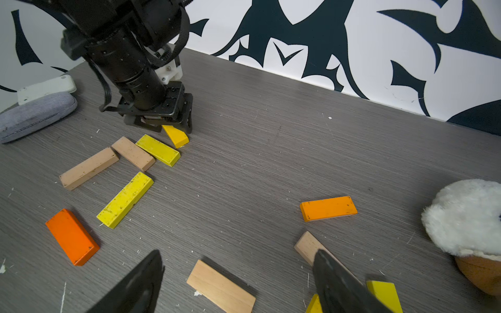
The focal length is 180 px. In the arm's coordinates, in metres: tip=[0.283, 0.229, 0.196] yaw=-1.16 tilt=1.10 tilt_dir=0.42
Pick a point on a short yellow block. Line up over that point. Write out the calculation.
Short yellow block: at (119, 206)
Where the gripper would land: (245, 281)
Error right in the image ≈ -0.205 m
Error up in the image ≈ 0.092 m
Image right, in the arm's axes = (cos(yaw), sin(yaw)) = (cos(-1.16), sin(-1.16)) = (0.399, -0.917)
Image up, in the arm's axes = (-sin(yaw), cos(yaw)) = (0.917, 0.399)
Move = error right × image right + error up × image up = -0.205 × (0.399, -0.917) + 0.092 × (0.917, 0.399) = (0.003, 0.225) m
Target = tip + move = (0.283, 0.229) + (0.003, 0.225) = (0.286, 0.454) m
Distance to move = √(0.003² + 0.225²) = 0.225 m
Already lined up (within 0.02 m)? 0.225 ≥ 0.02, so no
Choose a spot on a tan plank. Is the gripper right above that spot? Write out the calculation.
Tan plank: at (138, 157)
Where the gripper would land: (245, 281)
Error right in the image ≈ -0.207 m
Error up in the image ≈ 0.184 m
Image right, in the arm's axes = (cos(yaw), sin(yaw)) = (cos(-1.16), sin(-1.16)) = (0.399, -0.917)
Image up, in the arm's axes = (-sin(yaw), cos(yaw)) = (0.917, 0.399)
Move = error right × image right + error up × image up = -0.207 × (0.399, -0.917) + 0.184 × (0.917, 0.399) = (0.086, 0.263) m
Target = tip + move = (0.283, 0.229) + (0.086, 0.263) = (0.369, 0.492) m
Distance to move = √(0.086² + 0.263²) = 0.277 m
Lined up (within 0.02 m)? 0.277 ≥ 0.02, so no
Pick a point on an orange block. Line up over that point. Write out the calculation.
Orange block: at (73, 238)
Where the gripper would land: (245, 281)
Error right in the image ≈ -0.252 m
Error up in the image ≈ 0.045 m
Image right, in the arm's axes = (cos(yaw), sin(yaw)) = (cos(-1.16), sin(-1.16)) = (0.399, -0.917)
Image up, in the arm's axes = (-sin(yaw), cos(yaw)) = (0.917, 0.399)
Move = error right × image right + error up × image up = -0.252 × (0.399, -0.917) + 0.045 × (0.917, 0.399) = (-0.059, 0.249) m
Target = tip + move = (0.283, 0.229) + (-0.059, 0.249) = (0.224, 0.478) m
Distance to move = √((-0.059)² + 0.249²) = 0.256 m
Already lined up (within 0.02 m)? 0.256 ≥ 0.02, so no
